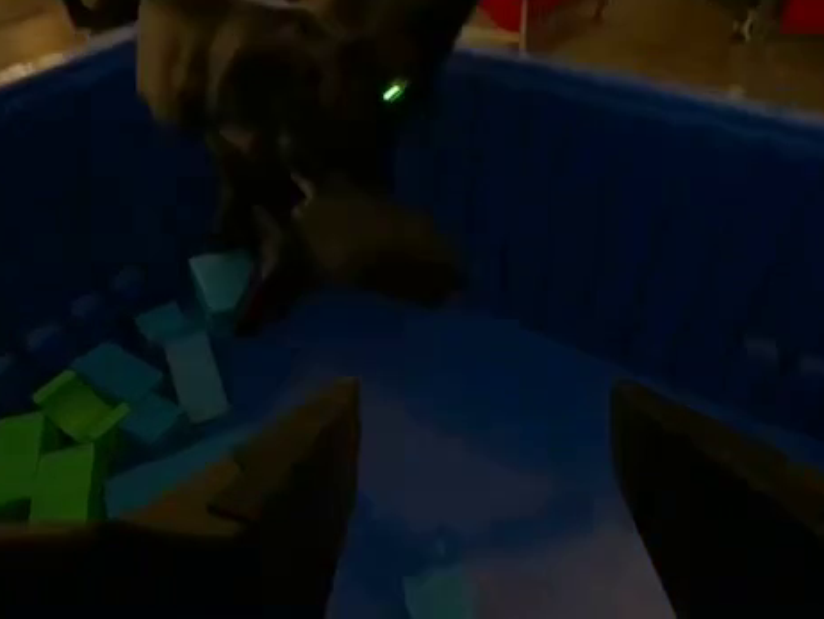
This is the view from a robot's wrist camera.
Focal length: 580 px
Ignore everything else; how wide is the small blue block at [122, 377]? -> The width across the small blue block at [122, 377] works out to 3.1 cm.
